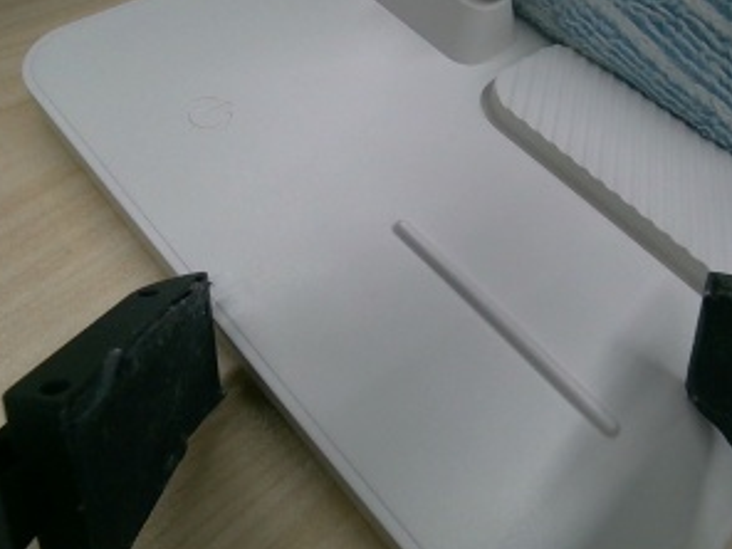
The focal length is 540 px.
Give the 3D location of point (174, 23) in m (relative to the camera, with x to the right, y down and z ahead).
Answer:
(-0.048, -0.063, 0.138)

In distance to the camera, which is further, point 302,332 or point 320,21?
point 320,21

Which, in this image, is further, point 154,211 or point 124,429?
point 154,211

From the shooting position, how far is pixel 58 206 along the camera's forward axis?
12.2 cm

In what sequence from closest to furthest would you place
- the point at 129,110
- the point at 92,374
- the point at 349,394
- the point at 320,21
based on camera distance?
the point at 92,374 → the point at 349,394 → the point at 129,110 → the point at 320,21

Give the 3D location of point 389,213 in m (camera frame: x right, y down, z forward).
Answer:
(0.005, -0.013, 0.113)

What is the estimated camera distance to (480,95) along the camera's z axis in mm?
133

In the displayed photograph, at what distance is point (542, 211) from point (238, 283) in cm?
6.6

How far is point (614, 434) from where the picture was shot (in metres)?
0.09

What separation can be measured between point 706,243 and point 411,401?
0.235 ft

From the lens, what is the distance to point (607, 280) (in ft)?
0.35

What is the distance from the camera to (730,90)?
4.62 inches

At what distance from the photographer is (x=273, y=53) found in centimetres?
13.6

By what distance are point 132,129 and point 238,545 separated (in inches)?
3.39

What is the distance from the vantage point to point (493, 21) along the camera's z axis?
133 mm

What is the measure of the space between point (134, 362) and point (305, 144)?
6.9 centimetres

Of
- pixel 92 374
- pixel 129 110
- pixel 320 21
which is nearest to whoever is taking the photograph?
pixel 92 374

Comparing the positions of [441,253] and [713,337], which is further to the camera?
[441,253]

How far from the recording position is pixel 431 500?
85 millimetres

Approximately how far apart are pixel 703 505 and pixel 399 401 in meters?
0.05

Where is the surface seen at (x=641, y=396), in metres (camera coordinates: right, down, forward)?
(0.050, 0.022, 0.093)

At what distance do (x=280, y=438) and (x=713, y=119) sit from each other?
0.402 ft

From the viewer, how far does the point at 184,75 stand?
12.9 cm
